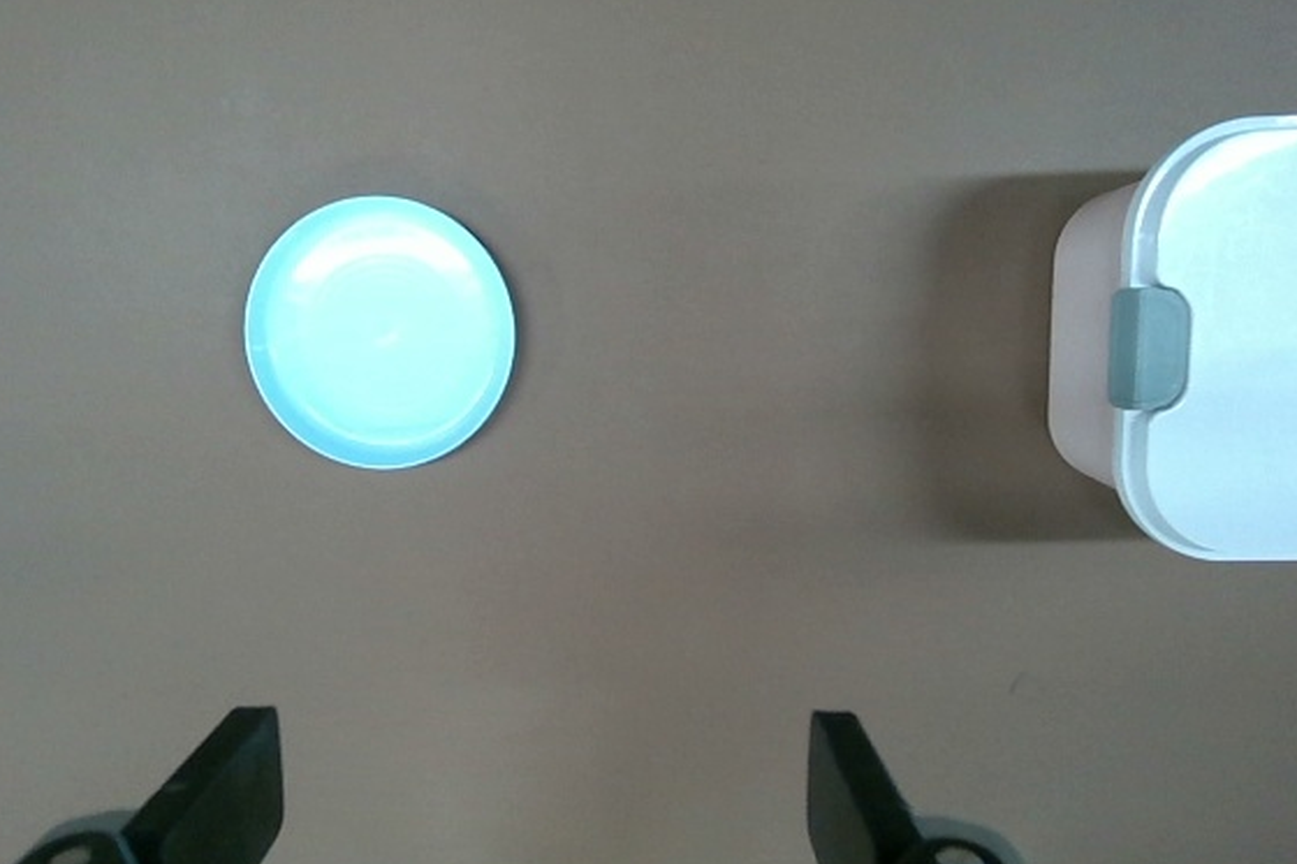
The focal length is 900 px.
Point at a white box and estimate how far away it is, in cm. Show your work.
Position in the image: (1242, 390)
Edges: (1191, 140), (1191, 554)
Apparent size = 554 - 140 = 414 px
Real size ≈ 22.2 cm
Depth = focal length · real size / apparent size = 900 · 22.2 / 414 = 48.3 cm
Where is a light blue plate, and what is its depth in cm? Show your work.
Position in the image: (380, 332)
Edges: (244, 333), (515, 333)
Apparent size = 515 - 244 = 271 px
Real size ≈ 18.5 cm
Depth = focal length · real size / apparent size = 900 · 18.5 / 271 = 61.4 cm
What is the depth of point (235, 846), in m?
0.13
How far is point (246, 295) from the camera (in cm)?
62.5
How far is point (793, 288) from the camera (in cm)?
61.9
